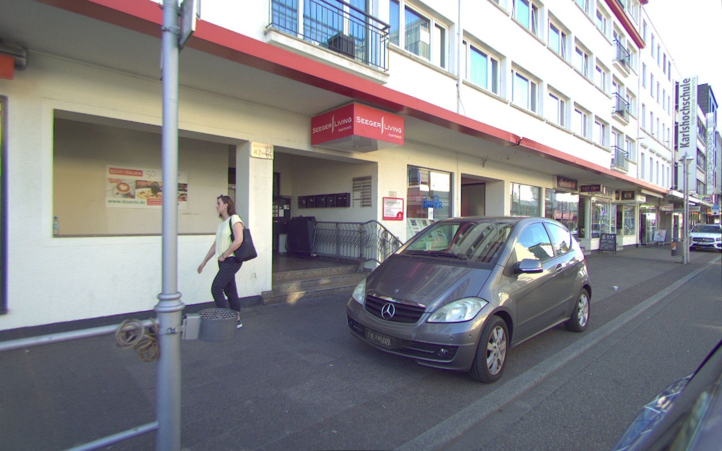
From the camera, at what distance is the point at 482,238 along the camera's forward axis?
215 inches

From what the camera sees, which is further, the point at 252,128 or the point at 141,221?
the point at 141,221

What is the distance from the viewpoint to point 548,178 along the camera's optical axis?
572 inches

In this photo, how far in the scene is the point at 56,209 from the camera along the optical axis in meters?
6.14

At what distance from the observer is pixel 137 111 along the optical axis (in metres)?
5.11

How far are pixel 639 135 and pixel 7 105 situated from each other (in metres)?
30.2

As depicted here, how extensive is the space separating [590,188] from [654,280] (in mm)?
7948

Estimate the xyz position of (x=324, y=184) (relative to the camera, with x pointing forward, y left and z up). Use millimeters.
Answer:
(9782, 832, 924)

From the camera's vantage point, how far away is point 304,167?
10430mm

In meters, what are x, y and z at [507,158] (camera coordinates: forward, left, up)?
(11.86, -4.82, 1.92)

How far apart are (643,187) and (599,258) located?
786 centimetres

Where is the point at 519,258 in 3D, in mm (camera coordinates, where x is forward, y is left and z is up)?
(3921, -1719, -376)

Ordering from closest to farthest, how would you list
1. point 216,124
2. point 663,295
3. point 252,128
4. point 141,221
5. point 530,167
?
point 216,124
point 252,128
point 141,221
point 663,295
point 530,167

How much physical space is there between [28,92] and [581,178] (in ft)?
62.0

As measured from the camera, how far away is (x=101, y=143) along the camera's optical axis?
6.52 meters

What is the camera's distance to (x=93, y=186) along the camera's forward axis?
6464 mm

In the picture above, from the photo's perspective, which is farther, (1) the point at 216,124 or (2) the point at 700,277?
(2) the point at 700,277

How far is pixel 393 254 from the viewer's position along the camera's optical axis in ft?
15.2

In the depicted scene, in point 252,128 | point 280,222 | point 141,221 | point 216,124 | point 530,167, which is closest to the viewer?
point 216,124

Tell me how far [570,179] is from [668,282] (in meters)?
6.86

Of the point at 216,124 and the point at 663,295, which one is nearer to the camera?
the point at 216,124

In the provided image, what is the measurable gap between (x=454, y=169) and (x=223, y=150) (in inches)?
236

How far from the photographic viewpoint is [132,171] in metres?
6.86
